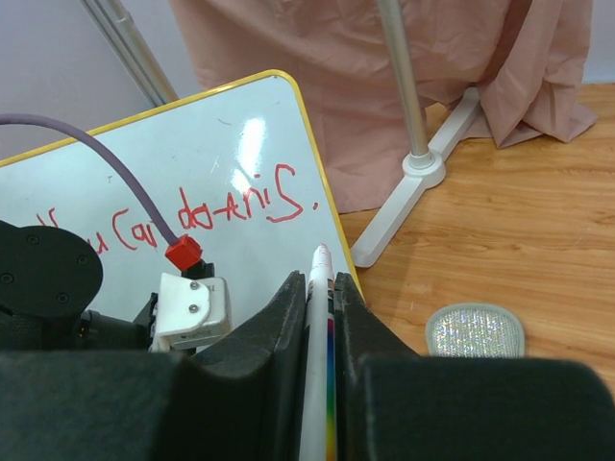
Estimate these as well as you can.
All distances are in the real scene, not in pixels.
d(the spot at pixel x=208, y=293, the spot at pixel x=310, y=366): 0.195 m
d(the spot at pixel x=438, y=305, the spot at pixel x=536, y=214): 0.172 m
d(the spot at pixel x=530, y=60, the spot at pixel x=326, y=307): 0.466 m
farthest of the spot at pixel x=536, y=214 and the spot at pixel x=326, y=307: the spot at pixel x=536, y=214
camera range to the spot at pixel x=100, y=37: 0.944 m
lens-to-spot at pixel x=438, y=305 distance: 0.446 m
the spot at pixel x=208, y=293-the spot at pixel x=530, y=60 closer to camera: the spot at pixel x=208, y=293
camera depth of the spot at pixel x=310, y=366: 0.101 m
